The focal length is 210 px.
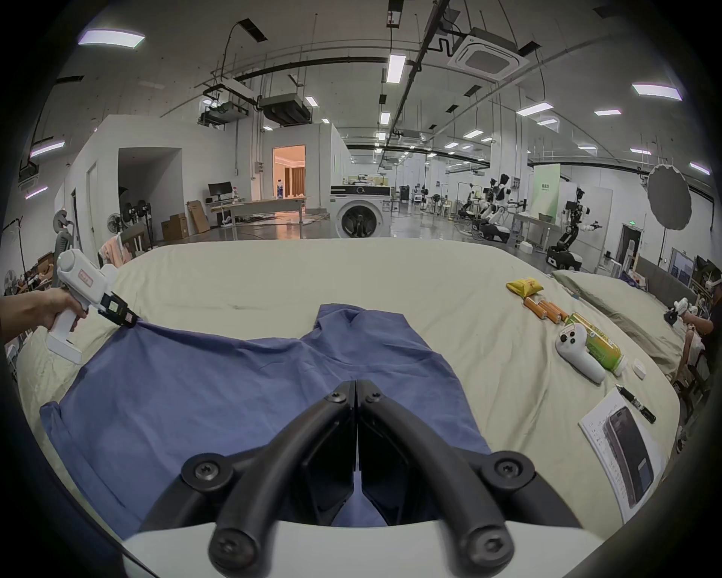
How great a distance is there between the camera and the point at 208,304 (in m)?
0.39

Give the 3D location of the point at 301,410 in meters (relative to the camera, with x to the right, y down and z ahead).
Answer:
(-0.065, 0.133, 0.205)

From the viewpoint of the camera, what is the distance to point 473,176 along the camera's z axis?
21.470 ft

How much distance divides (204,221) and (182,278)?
5.70 metres

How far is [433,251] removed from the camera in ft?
2.60

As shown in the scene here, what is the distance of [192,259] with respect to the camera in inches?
26.22

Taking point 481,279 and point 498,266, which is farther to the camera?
point 498,266

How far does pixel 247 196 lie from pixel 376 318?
23.235ft

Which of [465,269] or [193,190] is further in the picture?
[193,190]

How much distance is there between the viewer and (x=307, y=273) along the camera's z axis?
0.56 metres

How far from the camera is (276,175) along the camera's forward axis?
628.1 cm

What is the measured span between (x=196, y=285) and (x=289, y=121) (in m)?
7.08

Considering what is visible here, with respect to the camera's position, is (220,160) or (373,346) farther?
(220,160)

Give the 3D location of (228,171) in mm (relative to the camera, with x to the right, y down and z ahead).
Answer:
(-4163, -3709, 5212)

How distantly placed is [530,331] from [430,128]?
9059 mm

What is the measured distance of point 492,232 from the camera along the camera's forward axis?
13.223 feet

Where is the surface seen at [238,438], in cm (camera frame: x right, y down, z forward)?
(-12.8, 15.7, 16.4)

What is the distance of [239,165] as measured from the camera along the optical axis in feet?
17.14

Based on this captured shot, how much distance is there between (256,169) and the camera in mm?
5625

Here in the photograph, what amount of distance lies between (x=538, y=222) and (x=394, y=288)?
511.4cm

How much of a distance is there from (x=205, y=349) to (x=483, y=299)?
0.57m

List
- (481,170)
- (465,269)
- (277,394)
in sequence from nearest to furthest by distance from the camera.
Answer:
1. (277,394)
2. (465,269)
3. (481,170)

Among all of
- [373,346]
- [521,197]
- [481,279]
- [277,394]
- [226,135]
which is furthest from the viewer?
[521,197]
